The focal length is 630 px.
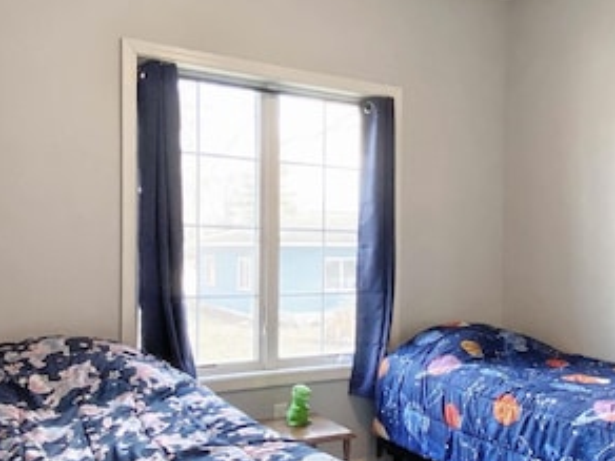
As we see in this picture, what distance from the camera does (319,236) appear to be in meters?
3.50

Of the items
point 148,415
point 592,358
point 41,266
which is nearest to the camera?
point 148,415

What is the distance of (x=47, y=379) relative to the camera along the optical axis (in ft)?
7.79

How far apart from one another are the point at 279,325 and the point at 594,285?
1773 millimetres

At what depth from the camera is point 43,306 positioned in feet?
9.13

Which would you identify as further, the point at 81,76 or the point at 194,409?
the point at 81,76

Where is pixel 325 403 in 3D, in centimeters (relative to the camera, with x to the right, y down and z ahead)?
(10, 96, 342)

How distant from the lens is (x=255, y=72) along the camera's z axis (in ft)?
10.6

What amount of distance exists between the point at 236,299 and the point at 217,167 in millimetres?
683

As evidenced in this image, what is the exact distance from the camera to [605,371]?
9.81 ft

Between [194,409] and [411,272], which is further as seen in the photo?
[411,272]

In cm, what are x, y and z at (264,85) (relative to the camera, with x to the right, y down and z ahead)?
(-22, -74, 334)

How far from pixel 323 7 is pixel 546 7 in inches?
55.5

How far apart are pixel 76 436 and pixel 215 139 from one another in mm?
1730

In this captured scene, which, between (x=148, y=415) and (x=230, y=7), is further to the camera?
(x=230, y=7)

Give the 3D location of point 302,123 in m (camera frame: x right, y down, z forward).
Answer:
(-0.02, -0.57, 3.47)

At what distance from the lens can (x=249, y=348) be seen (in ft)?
10.8

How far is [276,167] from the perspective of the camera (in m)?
3.36

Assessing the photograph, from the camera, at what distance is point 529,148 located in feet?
12.8

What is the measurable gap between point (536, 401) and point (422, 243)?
1.40 meters

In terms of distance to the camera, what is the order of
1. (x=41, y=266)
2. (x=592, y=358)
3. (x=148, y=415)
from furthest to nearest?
(x=592, y=358), (x=41, y=266), (x=148, y=415)

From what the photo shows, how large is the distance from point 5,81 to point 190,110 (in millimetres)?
816

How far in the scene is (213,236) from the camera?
3215 millimetres
